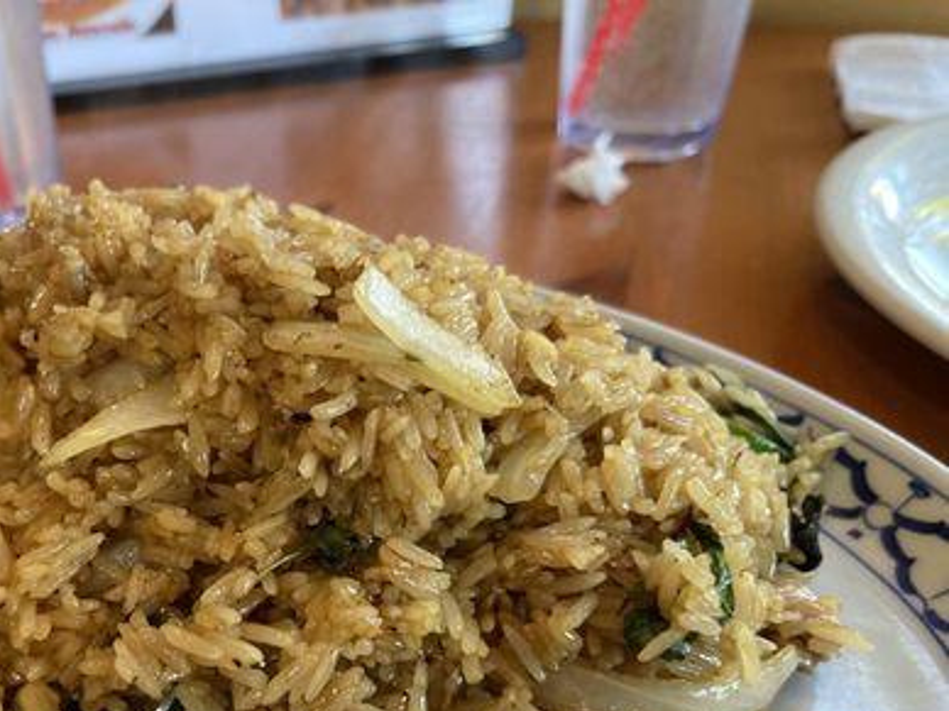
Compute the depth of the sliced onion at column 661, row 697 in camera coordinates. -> 36.8 centimeters
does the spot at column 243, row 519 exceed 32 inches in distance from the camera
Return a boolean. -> False
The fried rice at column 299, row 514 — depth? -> 36.4 centimeters
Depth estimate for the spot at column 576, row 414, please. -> 36.9 centimeters
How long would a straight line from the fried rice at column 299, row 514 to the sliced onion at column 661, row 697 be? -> 8.5 centimeters
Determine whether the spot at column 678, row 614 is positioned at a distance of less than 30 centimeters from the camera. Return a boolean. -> False
